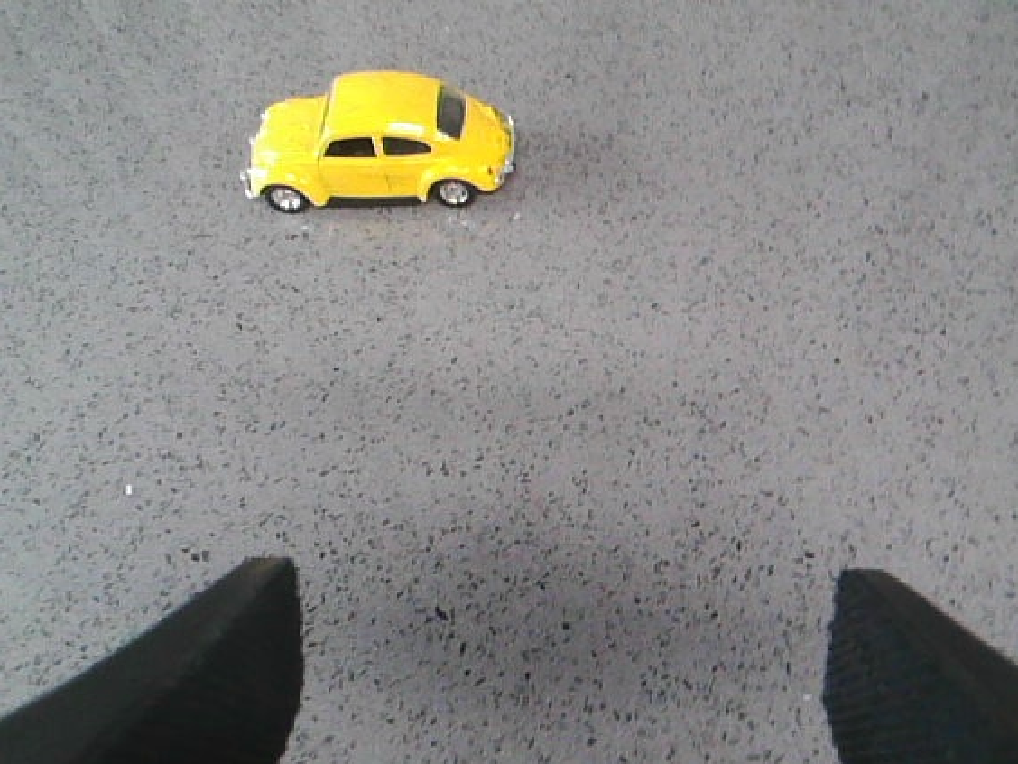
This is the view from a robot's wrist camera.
Q: width check, the yellow beetle at (390, 134) vs 3.1 centimetres: is it wider
Answer in JSON.
A: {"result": true}
Q: I'm curious how long the yellow beetle at (390, 134) is. Answer in centimeters. Answer in JSON.
A: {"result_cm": 10.5}
Q: How far away from the viewer does the yellow beetle at (390, 134) sit (centimeters)? Answer in JSON.
A: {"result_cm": 34.1}
